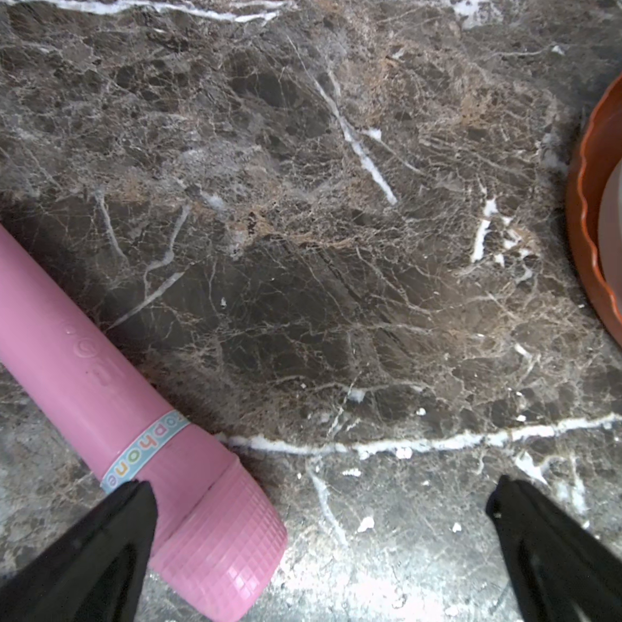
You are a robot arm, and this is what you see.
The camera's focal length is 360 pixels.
How far left/right must the TCP travel to sit in line with the pink toy microphone @ <221, 534>, in centimetres? Answer in a sentence. -> The left-right offset of the pink toy microphone @ <221, 534> with respect to the end effector is 3.7 centimeters left.
From the wrist camera's point of view, how high or low is the pink toy microphone @ <221, 534> relative to the gripper's aim, in centimetres? Answer in a sentence. -> The end-effector-frame vertical offset from the gripper line to the pink toy microphone @ <221, 534> comes out to 4.2 centimeters down.
Does the TCP fall short of the pink toy microphone @ <221, 534> after 4 centimeters along its heading? Reply YES or NO. -> NO.
